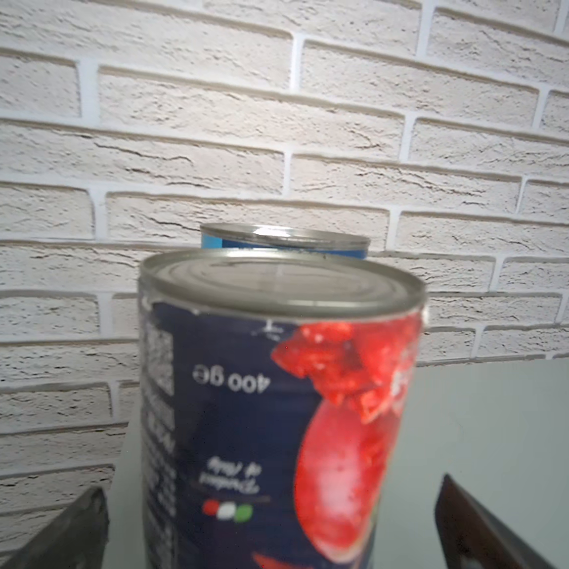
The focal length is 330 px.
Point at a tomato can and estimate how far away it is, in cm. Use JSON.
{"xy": [280, 336], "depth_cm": 5.5}
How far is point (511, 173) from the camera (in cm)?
41.3
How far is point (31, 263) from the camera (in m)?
0.313
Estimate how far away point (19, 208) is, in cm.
29.8
